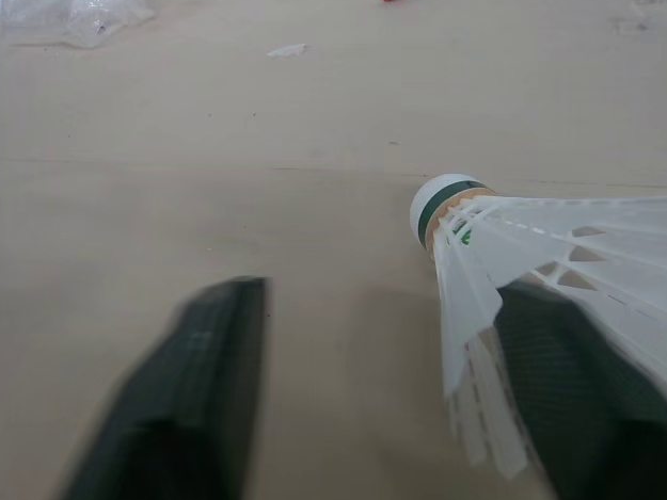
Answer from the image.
Which of the surface at column 183, row 320 and the surface at column 322, row 209 is the camera farther from? The surface at column 322, row 209.
At what distance from the camera does the surface at column 362, row 215 appear? Use cm. About 16.0 cm.
If you stretched a string from the surface at column 326, row 175 straight to the surface at column 393, row 294, how long would it be? Use cm. About 7.7 cm.
What's the 3D distance the surface at column 122, row 12 to the surface at column 362, row 215? Use cm. About 41.5 cm.
Range to the surface at column 393, row 294? Use cm. About 12.7 cm.
Which is nearest the camera out of the surface at column 122, row 12 and the surface at column 479, row 222? The surface at column 479, row 222.
Tell me how far it is between the surface at column 322, row 209 and the surface at column 183, row 320. Use cm. About 10.5 cm.
Depth reading at the surface at column 326, row 175? Use cm. About 18.5 cm.
